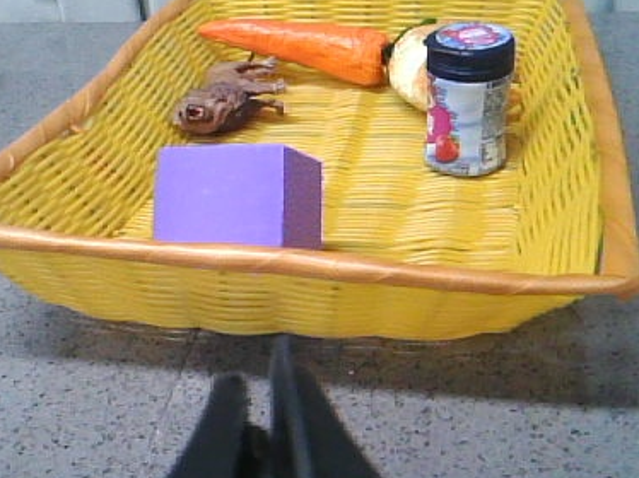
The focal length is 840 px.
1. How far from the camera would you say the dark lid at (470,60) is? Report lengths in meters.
about 0.46m
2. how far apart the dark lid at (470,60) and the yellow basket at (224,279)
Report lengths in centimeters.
about 20cm
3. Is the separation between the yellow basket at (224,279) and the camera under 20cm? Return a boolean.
false
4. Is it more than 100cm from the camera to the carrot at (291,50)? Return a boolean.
false
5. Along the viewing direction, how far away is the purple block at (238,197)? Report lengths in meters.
about 0.35m
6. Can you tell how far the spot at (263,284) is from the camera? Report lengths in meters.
about 0.33m
